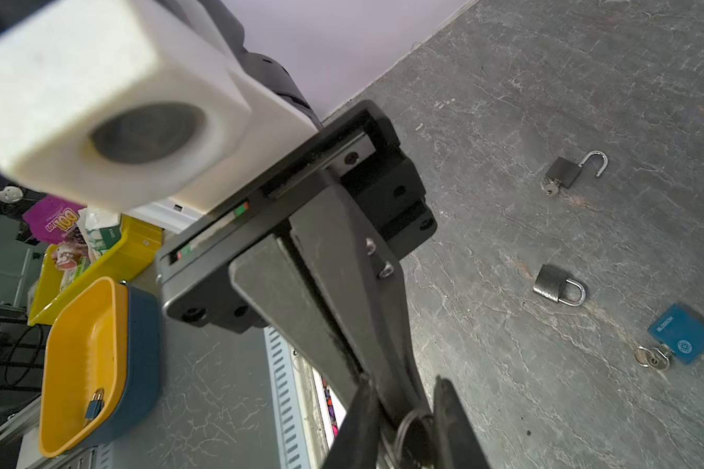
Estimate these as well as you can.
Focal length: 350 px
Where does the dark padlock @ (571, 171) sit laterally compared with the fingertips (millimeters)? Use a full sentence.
Relative to the jaws, the side-to-side position of the dark padlock @ (571, 171) is 213mm to the right.

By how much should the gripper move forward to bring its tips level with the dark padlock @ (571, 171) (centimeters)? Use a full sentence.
To be level with the dark padlock @ (571, 171), the gripper must still advance 34.1cm.

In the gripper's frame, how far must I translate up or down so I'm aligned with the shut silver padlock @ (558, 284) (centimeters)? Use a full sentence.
For the arm to point straight at the shut silver padlock @ (558, 284), its up/down shift in the gripper's frame is 16.4cm down.

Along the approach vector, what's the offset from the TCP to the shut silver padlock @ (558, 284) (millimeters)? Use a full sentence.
The fingertips would draw even with the shut silver padlock @ (558, 284) after a forward move of 243mm.

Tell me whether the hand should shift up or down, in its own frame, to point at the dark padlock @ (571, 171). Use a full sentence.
To aim directly at the dark padlock @ (571, 171), the end effector must shift, in its own frame, down.

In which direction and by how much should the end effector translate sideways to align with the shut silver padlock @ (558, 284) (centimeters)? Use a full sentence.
The TCP must translate sideways to align with the shut silver padlock @ (558, 284), by 17.4cm to the right.

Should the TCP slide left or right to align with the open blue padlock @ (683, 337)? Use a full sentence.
The side of the gripper that the open blue padlock @ (683, 337) is on is the right.

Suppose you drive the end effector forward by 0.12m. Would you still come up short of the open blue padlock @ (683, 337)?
yes

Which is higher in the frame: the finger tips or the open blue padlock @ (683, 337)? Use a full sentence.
The open blue padlock @ (683, 337) is higher in the frame.

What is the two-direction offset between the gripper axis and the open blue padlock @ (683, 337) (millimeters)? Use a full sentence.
In the gripper's own frame, pointing the fingers straight at the open blue padlock @ (683, 337) calls for a shift of 257mm to the right and 161mm down.

